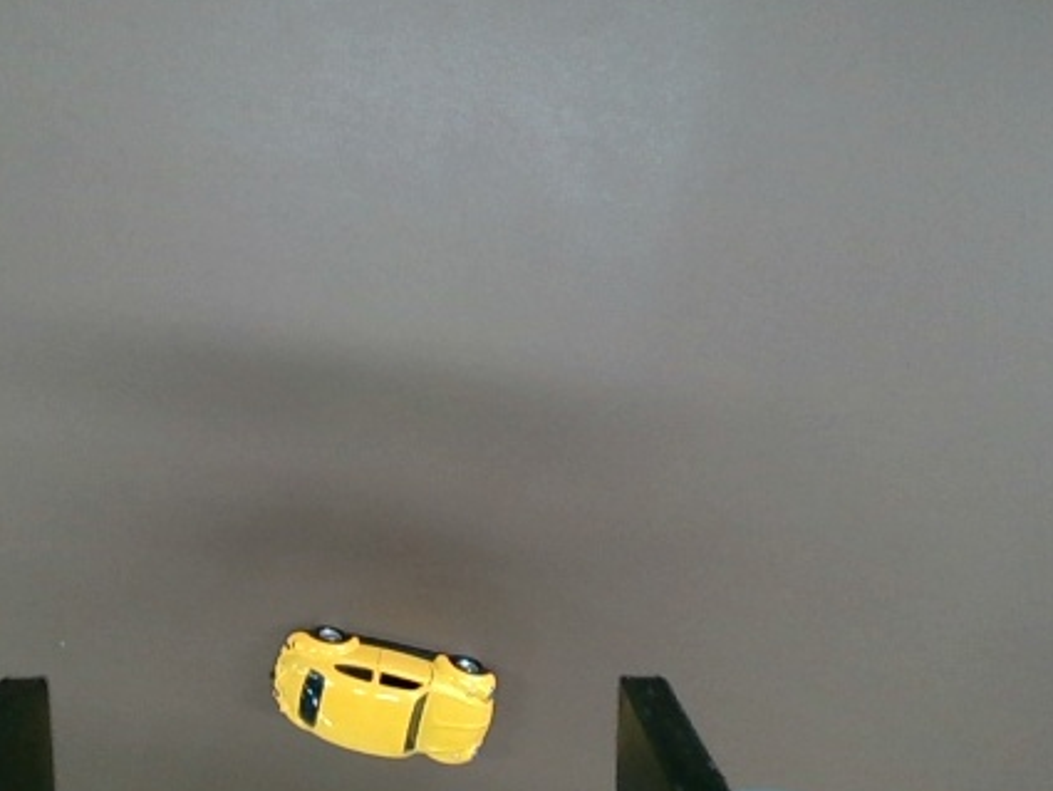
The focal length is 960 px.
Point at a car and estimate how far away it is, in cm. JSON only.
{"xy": [385, 695], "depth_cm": 43.6}
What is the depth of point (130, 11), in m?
0.438
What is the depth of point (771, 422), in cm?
45.0
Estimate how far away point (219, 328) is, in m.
0.454
